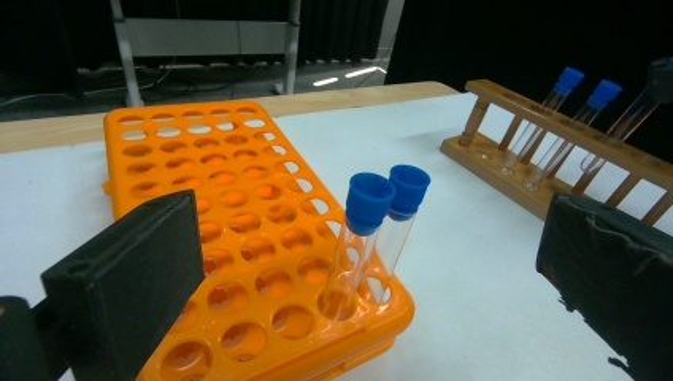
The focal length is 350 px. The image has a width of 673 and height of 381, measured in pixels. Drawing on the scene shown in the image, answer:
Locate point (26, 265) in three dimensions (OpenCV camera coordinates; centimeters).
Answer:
(-18.7, 4.5, 20.6)

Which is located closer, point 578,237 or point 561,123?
point 578,237

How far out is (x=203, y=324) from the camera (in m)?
0.146

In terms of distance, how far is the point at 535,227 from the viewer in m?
0.321

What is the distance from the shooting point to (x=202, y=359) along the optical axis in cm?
13.8

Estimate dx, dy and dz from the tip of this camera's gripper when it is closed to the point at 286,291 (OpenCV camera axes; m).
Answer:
(-0.034, 0.042, 0.055)

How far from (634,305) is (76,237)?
0.282 m

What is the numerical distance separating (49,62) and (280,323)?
163.6 centimetres

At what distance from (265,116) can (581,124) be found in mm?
282

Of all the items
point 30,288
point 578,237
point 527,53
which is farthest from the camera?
point 527,53

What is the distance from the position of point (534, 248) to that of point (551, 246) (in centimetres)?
25.0

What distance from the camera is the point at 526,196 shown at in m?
0.339

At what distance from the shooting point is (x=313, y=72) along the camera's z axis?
2.302 metres

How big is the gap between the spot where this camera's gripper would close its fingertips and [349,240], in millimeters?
24

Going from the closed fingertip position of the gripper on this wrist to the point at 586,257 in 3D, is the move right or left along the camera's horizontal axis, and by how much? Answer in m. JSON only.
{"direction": "right", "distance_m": 0.043}

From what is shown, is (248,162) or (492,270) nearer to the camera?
(248,162)

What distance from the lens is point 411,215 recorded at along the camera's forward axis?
0.143 metres

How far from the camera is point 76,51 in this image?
5.616 feet

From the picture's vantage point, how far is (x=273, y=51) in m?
1.744

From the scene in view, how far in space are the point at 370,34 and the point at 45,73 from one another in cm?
193.1

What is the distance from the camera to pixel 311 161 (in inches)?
13.64

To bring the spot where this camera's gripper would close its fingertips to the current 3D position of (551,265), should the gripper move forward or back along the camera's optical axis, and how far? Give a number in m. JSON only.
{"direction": "back", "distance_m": 0.032}

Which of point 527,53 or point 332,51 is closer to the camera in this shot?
point 527,53

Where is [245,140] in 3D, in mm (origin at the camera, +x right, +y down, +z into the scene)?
(-72, -40, 271)

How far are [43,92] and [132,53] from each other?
47.9 centimetres

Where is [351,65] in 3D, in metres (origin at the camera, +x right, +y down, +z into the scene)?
(0.109, -0.919, 2.527)

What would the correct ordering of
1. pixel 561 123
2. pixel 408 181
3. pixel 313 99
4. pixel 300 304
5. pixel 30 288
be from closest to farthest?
pixel 408 181 < pixel 300 304 < pixel 30 288 < pixel 561 123 < pixel 313 99
